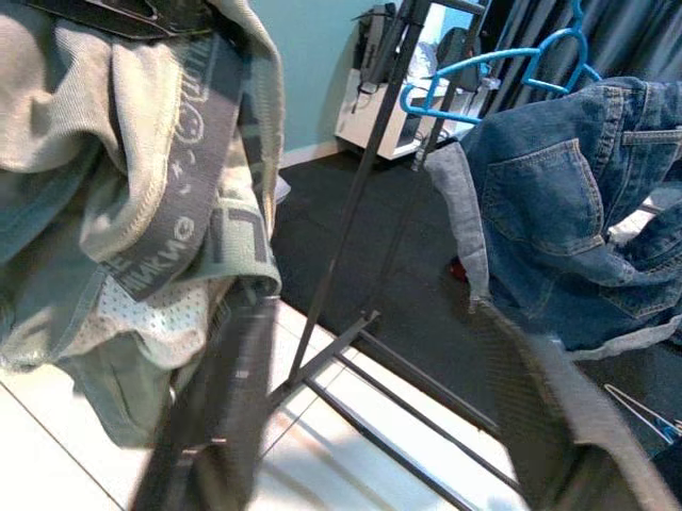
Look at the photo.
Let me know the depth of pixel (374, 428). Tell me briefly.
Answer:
Pixel (374, 428) lies at roughly 929 mm from the camera.
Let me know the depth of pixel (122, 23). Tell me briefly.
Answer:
Pixel (122, 23) lies at roughly 153 mm from the camera.
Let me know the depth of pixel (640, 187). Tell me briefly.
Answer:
Pixel (640, 187) lies at roughly 422 mm from the camera.
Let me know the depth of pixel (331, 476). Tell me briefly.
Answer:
Pixel (331, 476) lies at roughly 816 mm from the camera.
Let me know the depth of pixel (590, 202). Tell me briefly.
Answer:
Pixel (590, 202) lies at roughly 398 mm from the camera.
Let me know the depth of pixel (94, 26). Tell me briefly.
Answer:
Pixel (94, 26) lies at roughly 148 mm from the camera.
